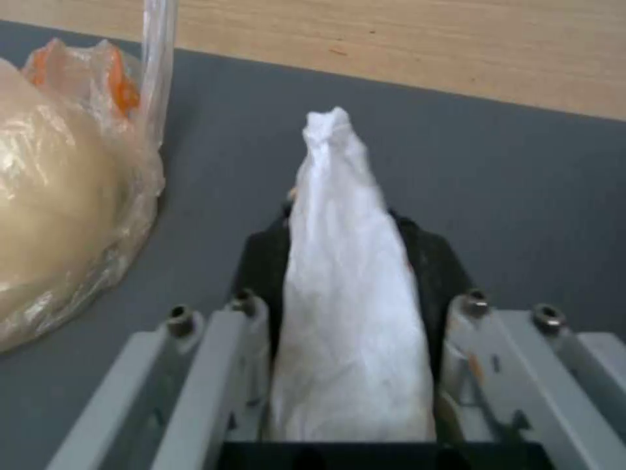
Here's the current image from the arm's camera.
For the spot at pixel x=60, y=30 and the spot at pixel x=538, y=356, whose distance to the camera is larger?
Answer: The spot at pixel x=60, y=30 is more distant.
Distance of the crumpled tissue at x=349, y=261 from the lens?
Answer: Looks like 4 inches.
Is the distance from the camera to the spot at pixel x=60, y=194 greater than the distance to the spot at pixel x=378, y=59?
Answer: No.
